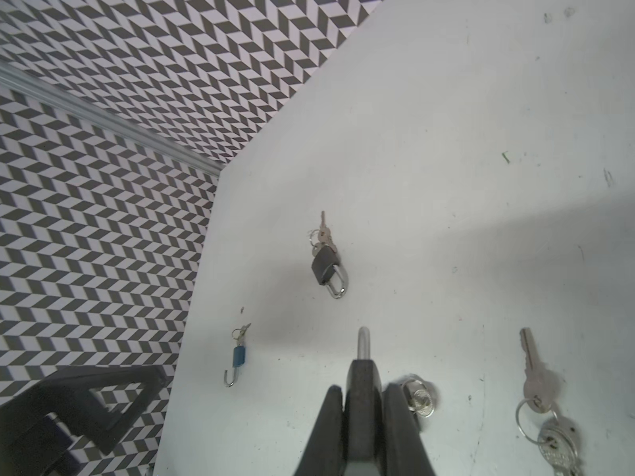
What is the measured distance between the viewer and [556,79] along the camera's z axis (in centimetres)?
15.2

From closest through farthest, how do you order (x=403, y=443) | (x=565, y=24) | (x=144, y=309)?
1. (x=403, y=443)
2. (x=565, y=24)
3. (x=144, y=309)

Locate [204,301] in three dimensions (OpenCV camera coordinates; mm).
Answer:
(-252, 141, 648)

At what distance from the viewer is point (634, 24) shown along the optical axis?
0.126 m

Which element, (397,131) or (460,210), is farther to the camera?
(397,131)

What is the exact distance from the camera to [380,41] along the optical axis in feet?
1.094

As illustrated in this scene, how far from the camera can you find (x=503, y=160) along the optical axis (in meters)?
0.166

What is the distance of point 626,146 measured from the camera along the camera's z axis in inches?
4.51

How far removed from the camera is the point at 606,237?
0.367ft

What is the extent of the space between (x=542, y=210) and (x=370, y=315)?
149 millimetres

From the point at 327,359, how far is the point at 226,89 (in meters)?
0.548

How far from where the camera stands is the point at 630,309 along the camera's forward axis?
0.099 metres

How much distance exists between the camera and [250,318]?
436mm

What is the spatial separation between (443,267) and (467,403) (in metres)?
0.084

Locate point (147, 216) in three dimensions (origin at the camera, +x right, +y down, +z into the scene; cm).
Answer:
(-43.6, -4.8, 78.1)

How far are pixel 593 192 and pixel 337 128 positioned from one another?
0.293 meters

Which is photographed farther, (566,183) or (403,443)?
(566,183)

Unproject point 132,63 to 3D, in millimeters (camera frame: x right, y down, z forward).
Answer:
(-340, -306, 580)

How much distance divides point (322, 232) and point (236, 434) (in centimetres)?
29.3

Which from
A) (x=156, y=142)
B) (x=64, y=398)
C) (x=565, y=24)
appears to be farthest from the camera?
(x=156, y=142)

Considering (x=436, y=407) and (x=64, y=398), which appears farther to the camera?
(x=64, y=398)

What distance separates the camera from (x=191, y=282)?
2.655 feet

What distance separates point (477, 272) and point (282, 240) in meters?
0.292
